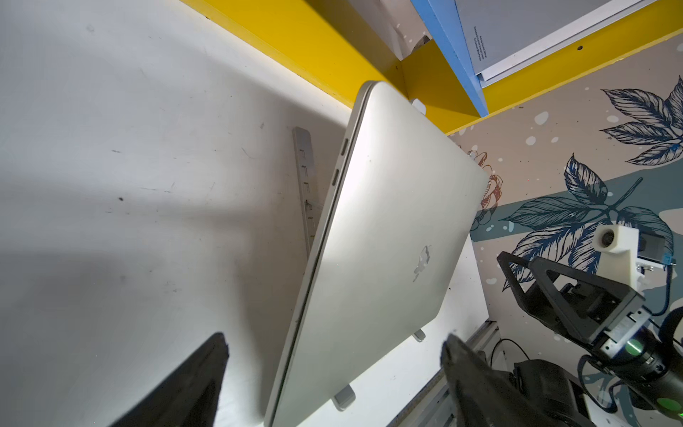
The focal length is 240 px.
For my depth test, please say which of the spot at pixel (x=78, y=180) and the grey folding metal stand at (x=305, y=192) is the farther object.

The grey folding metal stand at (x=305, y=192).

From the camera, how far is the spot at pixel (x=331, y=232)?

That's 13 centimetres.

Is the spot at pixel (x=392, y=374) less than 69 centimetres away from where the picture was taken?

Yes.

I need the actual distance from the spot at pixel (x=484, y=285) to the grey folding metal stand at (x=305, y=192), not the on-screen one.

They're about 72 centimetres apart.

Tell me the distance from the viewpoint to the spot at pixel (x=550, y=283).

26 centimetres, roughly.

